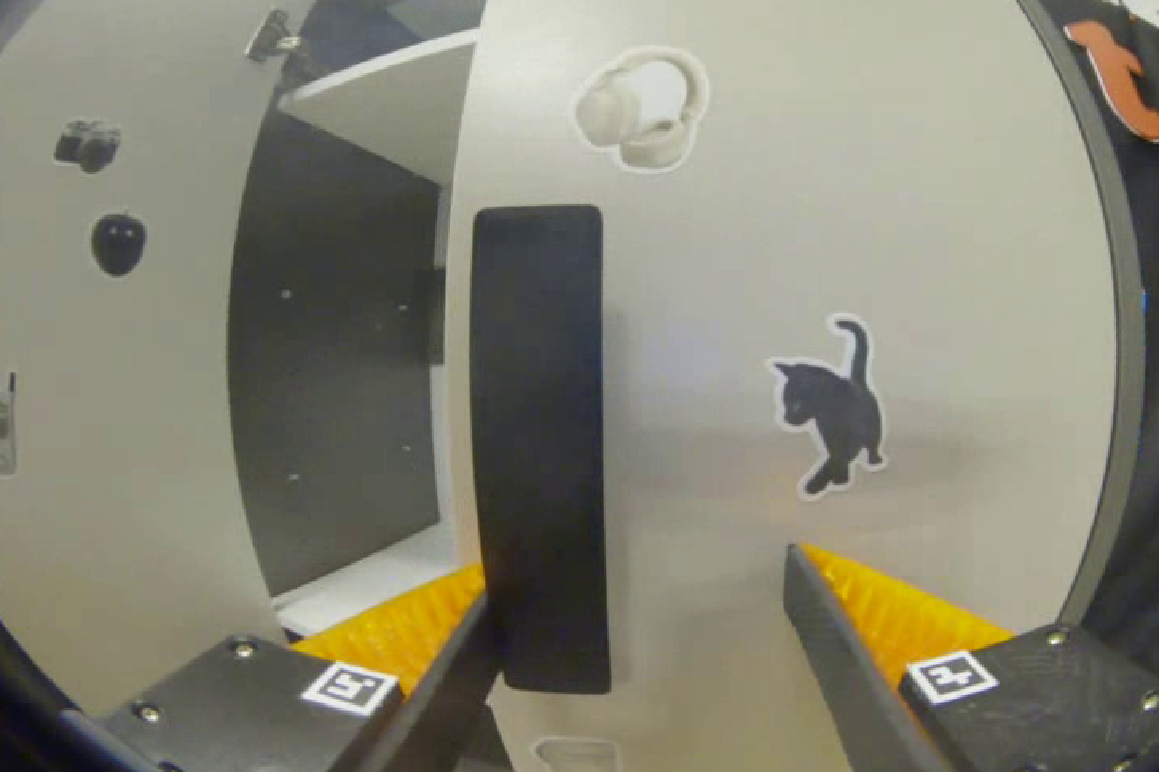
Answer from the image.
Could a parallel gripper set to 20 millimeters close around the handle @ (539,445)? no
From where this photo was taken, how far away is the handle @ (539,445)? 0.119 meters
